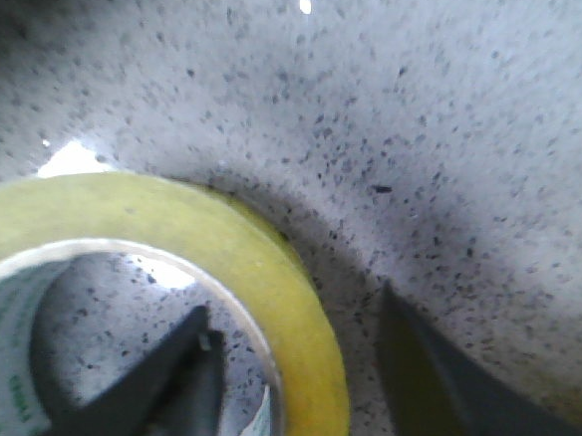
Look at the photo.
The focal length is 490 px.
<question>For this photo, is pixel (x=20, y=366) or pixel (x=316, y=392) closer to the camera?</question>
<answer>pixel (x=316, y=392)</answer>
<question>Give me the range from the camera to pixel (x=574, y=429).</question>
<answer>2.6 in</answer>
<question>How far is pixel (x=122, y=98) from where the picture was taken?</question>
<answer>5.9 in</answer>
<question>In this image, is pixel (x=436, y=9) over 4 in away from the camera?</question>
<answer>yes</answer>
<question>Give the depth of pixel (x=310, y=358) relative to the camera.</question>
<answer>4.3 in</answer>
